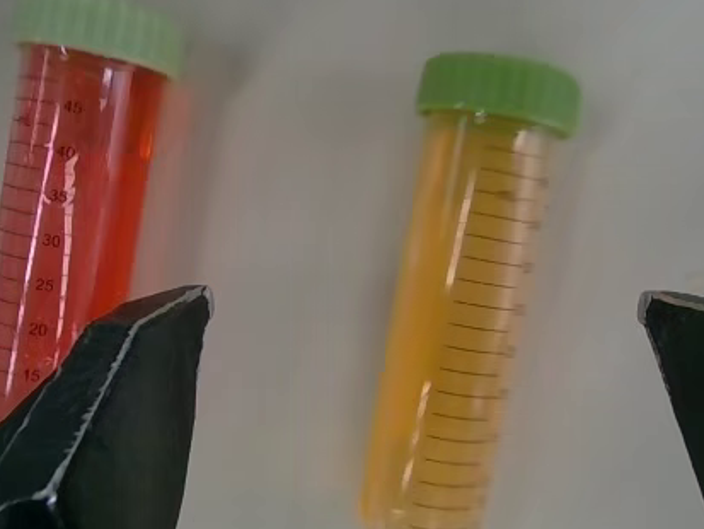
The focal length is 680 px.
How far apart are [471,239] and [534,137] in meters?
0.026

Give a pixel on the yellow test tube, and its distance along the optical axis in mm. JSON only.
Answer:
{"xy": [462, 313], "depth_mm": 149}

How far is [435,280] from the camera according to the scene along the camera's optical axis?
15.0 cm

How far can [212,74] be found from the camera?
166 millimetres

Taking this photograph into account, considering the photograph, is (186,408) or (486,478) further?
(486,478)

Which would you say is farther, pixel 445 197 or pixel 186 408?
pixel 445 197

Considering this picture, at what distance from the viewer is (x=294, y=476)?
0.562 ft

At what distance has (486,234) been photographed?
0.147 metres

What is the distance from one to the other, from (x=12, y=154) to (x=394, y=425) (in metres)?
0.104

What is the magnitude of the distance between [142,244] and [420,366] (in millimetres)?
76

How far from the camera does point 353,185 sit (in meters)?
0.167

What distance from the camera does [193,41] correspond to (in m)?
0.166

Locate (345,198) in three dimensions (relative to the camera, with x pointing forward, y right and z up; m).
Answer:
(0.167, -0.002, 0.016)

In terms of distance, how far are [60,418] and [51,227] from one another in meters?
0.095

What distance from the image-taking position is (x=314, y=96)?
0.164m

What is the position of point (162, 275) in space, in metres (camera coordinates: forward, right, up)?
(0.170, -0.047, -0.003)

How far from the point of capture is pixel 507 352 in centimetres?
15.6
